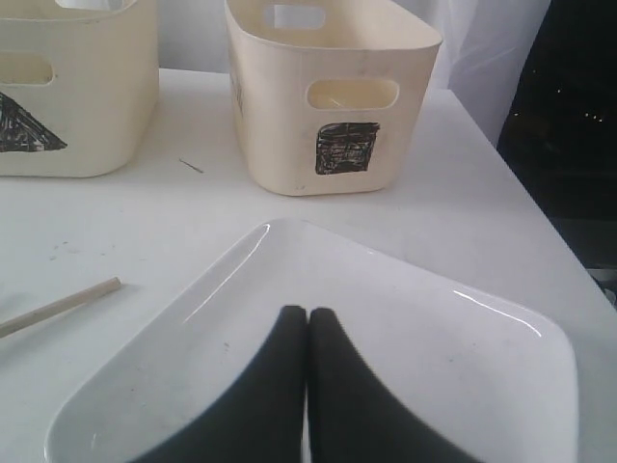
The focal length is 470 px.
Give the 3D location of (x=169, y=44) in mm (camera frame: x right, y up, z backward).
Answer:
(-211, 254, -729)

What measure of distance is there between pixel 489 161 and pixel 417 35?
0.206 metres

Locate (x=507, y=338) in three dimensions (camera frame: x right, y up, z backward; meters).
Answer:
(0.138, -0.087, -0.330)

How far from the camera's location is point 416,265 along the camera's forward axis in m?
0.387

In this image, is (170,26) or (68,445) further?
(170,26)

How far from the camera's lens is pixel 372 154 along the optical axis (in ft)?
1.343

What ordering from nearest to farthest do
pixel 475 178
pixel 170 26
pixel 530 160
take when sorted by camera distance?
pixel 475 178 → pixel 170 26 → pixel 530 160

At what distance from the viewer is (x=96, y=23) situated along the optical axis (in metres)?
0.362

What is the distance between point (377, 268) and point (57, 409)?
0.231m

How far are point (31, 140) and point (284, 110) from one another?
0.704 feet

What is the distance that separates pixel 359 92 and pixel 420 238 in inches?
8.40

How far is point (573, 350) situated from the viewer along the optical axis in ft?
1.014

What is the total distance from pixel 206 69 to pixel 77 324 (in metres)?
0.534

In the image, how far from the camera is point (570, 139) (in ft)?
3.058

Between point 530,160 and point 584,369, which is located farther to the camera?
point 530,160

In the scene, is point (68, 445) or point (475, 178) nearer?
point (68, 445)

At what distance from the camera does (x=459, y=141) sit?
588mm

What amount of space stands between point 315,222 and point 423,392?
179mm

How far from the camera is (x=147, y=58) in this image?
1.620 feet

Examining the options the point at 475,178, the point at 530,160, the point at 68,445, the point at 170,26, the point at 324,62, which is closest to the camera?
the point at 68,445

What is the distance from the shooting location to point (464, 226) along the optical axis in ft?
1.438

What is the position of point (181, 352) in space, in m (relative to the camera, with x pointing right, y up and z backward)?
(-0.079, -0.088, -0.299)

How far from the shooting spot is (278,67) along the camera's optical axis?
0.340 m
